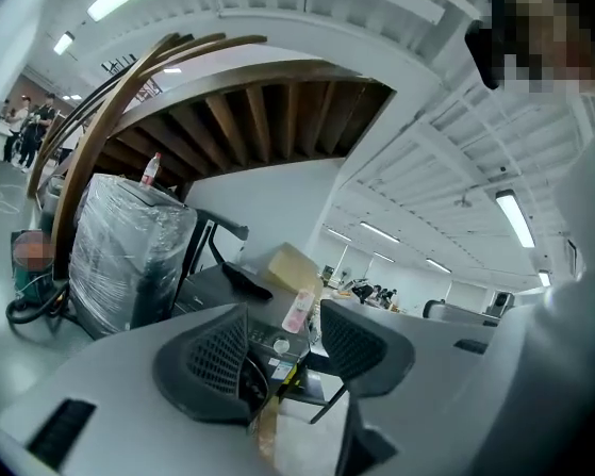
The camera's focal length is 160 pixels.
In camera coordinates, the spot at [387, 193] has a depth of 2.61 metres.
The range from the camera to the distant washing machine seen at [225, 284] is 0.73 metres.
The z-distance from the camera to the spot at [204, 226] is 1.36 metres.
The spot at [211, 290] lies at roughly 0.61 metres from the camera.
distance from the distant washing machine seen at [225, 284] to the spot at [408, 177] is roughly 2.50 metres
Comparing how far the spot at [408, 177] and the spot at [330, 121] are from the camera, the nearer is the spot at [330, 121].
The camera sees the spot at [198, 186] at a depth of 1.83 metres.
The estimated distance from the spot at [204, 226] to the spot at [387, 193] is 2.86 metres.
